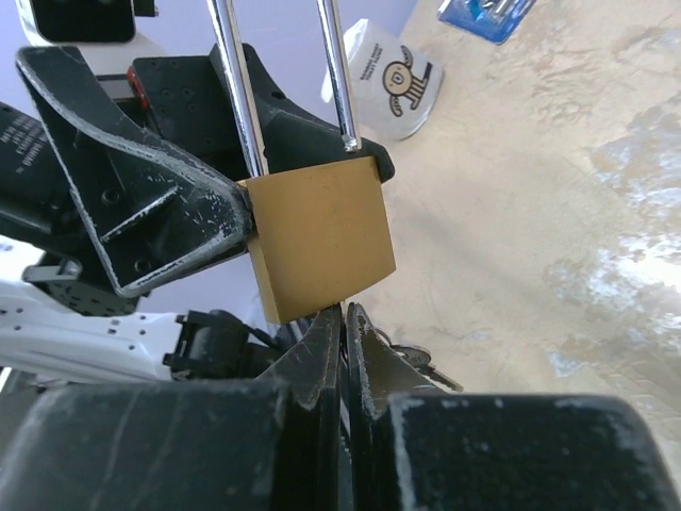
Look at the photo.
Distance, the spot at pixel (x=212, y=118) to the padlock near (x=319, y=240)? (Unit: centimetres) Answer: approx. 11.4 cm
What distance separates the spot at pixel (x=150, y=111) from the spot at pixel (x=342, y=165)? (Unit: centimetres) Answer: approx. 11.0 cm
Can you see whether the spot at pixel (x=150, y=111) or the padlock near (x=319, y=240) is farther from the camera? Answer: the spot at pixel (x=150, y=111)
which one is more distant the spot at pixel (x=48, y=256) or the spot at pixel (x=342, y=165) Answer: the spot at pixel (x=48, y=256)
How far into the scene is the spot at pixel (x=239, y=415), counting from the camera? (Unit: centimetres) Answer: approx. 3.2 cm
Given the spot at pixel (x=212, y=118) and the spot at pixel (x=334, y=49), return the one farther from the camera. Answer: the spot at pixel (x=212, y=118)
